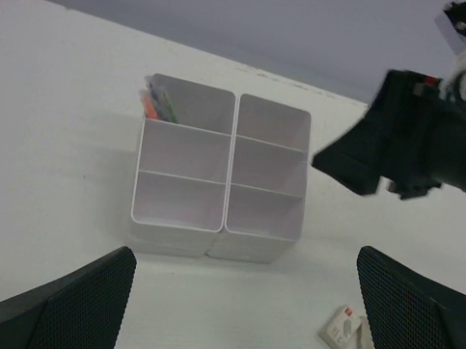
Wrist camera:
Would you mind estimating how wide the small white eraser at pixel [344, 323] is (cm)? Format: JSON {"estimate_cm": 3.2}
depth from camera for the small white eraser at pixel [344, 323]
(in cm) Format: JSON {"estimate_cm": 46.3}
